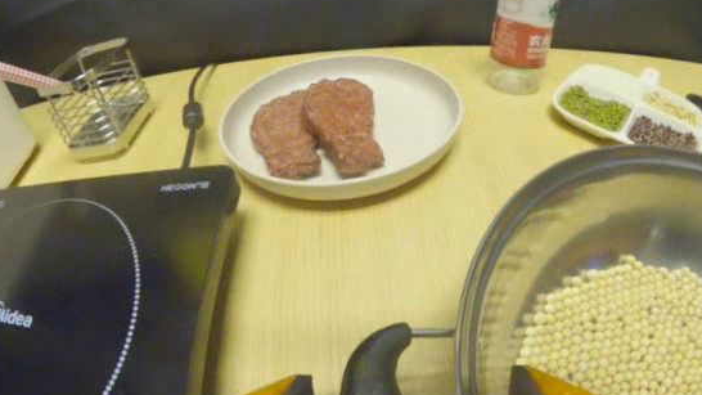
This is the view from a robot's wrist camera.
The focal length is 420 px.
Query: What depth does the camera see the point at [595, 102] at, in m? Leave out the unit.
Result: 0.344
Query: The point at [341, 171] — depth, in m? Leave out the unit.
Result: 0.323
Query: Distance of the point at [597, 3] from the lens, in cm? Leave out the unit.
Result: 41.5
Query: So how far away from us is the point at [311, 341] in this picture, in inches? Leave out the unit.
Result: 8.7
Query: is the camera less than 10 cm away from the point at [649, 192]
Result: no
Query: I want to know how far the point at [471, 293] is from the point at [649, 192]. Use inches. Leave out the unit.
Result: 6.1
